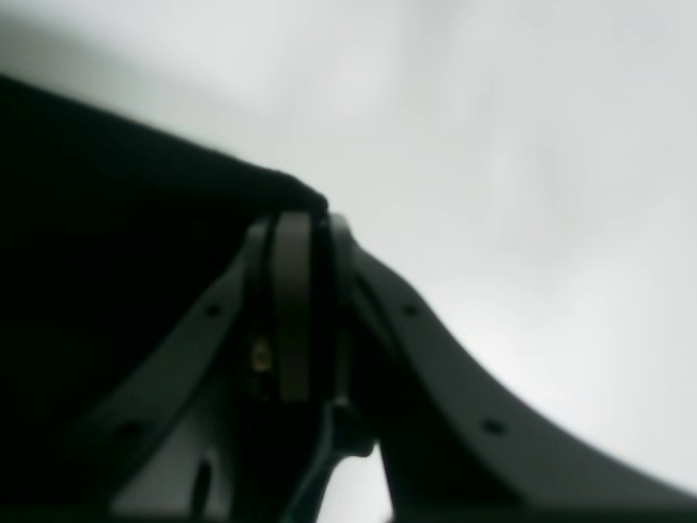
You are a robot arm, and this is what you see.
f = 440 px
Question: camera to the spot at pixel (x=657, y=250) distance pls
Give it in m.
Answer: 0.207 m

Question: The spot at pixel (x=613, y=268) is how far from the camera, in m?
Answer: 0.204 m

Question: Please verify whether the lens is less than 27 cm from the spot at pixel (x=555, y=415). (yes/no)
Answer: Yes

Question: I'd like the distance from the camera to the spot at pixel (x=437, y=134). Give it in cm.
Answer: 18.8 cm

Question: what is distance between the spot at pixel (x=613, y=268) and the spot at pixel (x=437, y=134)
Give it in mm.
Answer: 98 mm

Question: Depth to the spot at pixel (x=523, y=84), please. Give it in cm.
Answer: 19.4 cm

